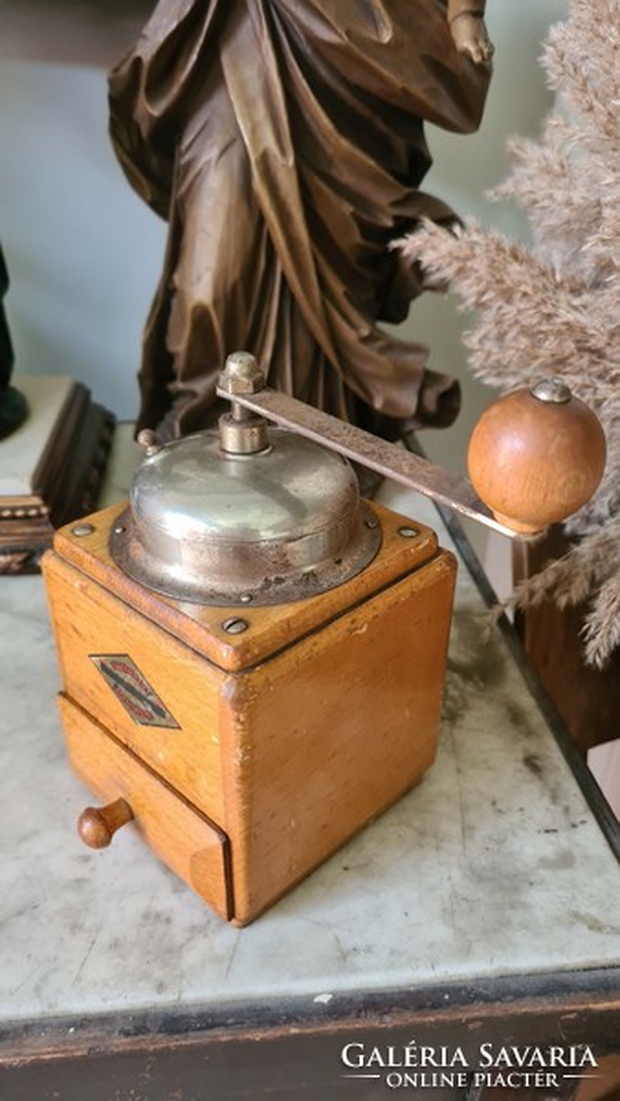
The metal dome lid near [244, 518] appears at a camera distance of 17.1 inches.
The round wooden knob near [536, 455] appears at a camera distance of 15.0 inches.
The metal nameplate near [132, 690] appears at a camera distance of 18.3 inches.
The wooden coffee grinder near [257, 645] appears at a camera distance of 16.5 inches.
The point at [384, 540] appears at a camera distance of 18.8 inches.
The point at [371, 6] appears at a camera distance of 22.8 inches.
